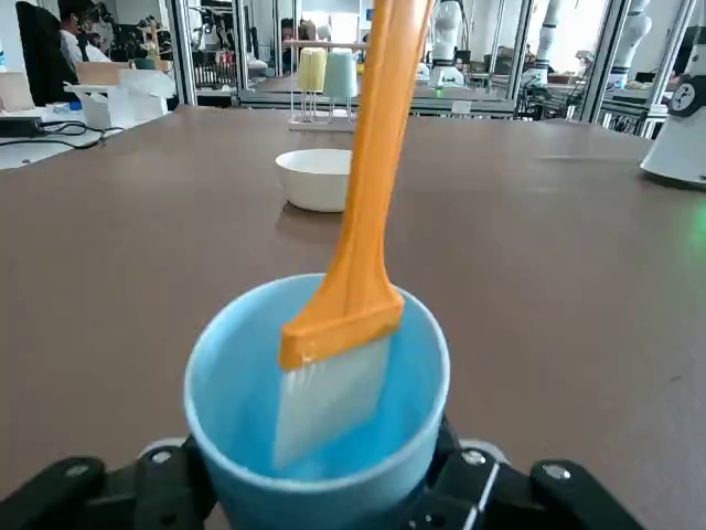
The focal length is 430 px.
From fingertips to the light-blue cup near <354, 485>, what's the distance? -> 2.9 in
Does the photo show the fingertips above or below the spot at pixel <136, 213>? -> below
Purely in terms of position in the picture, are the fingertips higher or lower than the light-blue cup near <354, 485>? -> higher
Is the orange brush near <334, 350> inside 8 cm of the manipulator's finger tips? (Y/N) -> Y
